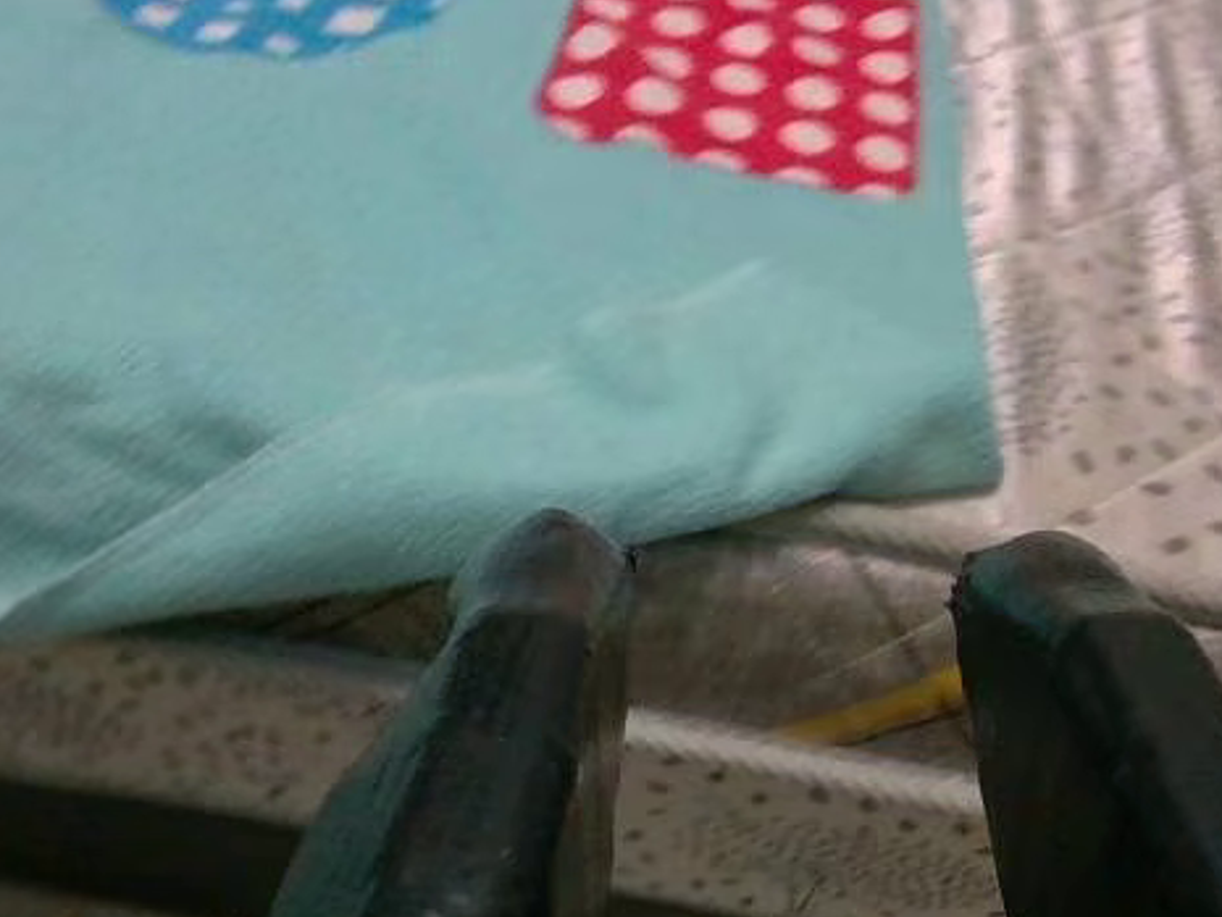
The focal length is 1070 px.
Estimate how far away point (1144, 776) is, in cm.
6.4
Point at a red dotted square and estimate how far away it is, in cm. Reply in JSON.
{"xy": [742, 69], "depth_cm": 39.9}
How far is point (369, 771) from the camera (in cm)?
6.5
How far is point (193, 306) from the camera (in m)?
0.28
